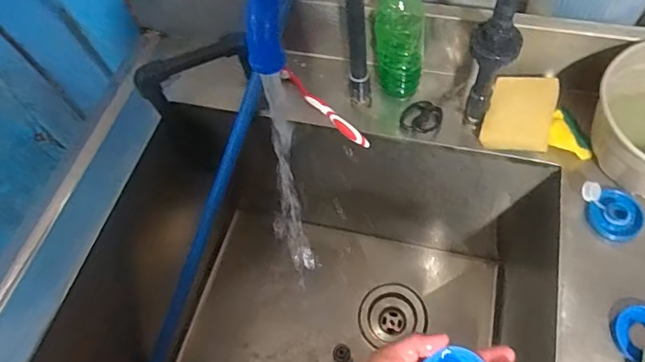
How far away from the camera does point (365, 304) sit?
2.912ft

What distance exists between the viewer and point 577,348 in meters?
0.477

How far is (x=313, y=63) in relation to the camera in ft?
2.307

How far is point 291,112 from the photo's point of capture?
70.4cm

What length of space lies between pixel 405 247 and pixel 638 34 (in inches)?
19.90

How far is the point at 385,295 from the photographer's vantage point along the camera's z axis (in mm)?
887

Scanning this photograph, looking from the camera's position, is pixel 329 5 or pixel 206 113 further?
pixel 206 113

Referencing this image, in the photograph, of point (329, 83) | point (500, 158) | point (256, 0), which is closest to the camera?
point (256, 0)

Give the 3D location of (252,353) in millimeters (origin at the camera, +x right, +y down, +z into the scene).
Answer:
(-116, 292, 857)

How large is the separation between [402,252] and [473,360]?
19.71 inches

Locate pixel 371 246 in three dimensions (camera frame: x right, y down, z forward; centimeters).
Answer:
(9.1, 11.9, 89.6)

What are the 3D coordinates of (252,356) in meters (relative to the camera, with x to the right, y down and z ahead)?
(-0.117, 0.296, 0.856)

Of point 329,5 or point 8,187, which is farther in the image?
point 8,187

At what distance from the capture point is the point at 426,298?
2.826 feet

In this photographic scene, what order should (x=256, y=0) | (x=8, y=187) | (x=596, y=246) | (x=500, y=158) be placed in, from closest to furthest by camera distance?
(x=256, y=0), (x=596, y=246), (x=500, y=158), (x=8, y=187)

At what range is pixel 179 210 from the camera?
31.83 inches

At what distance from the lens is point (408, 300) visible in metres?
0.880

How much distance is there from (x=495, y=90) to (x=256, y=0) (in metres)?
0.438

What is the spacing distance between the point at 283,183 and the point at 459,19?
1.169ft

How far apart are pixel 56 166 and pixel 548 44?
33.83 inches

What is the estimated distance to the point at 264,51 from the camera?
25.8cm

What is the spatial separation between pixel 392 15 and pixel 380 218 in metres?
0.421
